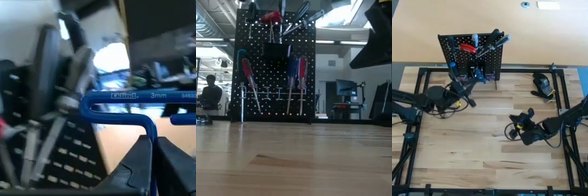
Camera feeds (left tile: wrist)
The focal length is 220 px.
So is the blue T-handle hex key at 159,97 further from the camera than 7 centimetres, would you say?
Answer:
yep
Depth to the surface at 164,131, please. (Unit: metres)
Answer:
1.123 metres from the camera.
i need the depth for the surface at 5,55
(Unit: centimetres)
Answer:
Roughly 383.0 centimetres.
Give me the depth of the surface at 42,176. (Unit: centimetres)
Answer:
27.2 centimetres, roughly.
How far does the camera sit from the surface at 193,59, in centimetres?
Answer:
I'd estimate 238.4 centimetres.
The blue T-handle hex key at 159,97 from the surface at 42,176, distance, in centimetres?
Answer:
Around 21.1 centimetres.
